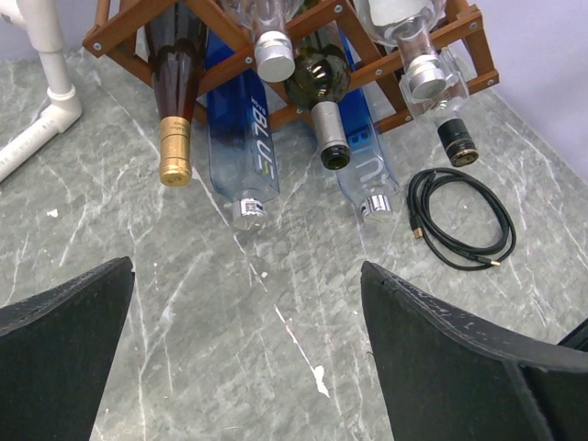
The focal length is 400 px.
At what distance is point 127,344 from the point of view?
0.397 m

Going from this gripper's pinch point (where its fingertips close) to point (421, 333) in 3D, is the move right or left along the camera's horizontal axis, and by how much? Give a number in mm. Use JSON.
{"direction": "right", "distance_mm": 48}

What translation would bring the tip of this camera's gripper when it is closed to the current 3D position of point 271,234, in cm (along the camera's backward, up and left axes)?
(-35.7, 0.0, 1.1)

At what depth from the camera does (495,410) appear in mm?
66

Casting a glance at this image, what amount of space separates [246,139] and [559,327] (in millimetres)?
478

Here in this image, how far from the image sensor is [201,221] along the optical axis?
1.601 ft

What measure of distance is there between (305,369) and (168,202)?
0.258 metres

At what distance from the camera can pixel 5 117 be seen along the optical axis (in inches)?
19.16

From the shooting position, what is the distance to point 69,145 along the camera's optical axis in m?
0.491

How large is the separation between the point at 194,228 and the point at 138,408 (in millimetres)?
207

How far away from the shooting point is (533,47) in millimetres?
750

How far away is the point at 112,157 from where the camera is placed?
499 millimetres

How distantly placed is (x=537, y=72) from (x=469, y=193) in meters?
0.320

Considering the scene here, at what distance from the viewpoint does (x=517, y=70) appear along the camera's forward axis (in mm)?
788

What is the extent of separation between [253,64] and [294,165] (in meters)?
0.171

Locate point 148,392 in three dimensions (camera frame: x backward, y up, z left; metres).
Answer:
(-0.381, -0.172, 0.145)

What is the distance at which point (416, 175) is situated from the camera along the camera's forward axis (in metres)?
0.607

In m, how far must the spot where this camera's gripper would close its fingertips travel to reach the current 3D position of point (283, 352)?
0.316

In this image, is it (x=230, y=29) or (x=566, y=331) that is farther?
(x=566, y=331)

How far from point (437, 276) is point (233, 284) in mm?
272

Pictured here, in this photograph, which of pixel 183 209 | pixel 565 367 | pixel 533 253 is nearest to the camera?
pixel 565 367

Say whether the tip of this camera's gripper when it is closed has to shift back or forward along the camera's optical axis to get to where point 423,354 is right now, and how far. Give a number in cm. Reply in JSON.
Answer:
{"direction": "back", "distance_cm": 5.4}

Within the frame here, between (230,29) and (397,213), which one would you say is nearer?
(230,29)

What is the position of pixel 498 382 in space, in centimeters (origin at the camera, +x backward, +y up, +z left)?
(-6.5, -2.6, -3.2)

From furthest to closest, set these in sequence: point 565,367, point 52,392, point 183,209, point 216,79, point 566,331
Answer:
1. point 566,331
2. point 183,209
3. point 216,79
4. point 52,392
5. point 565,367

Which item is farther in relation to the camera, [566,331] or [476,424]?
[566,331]

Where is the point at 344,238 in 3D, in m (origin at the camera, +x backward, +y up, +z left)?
(-0.531, -0.024, -0.065)
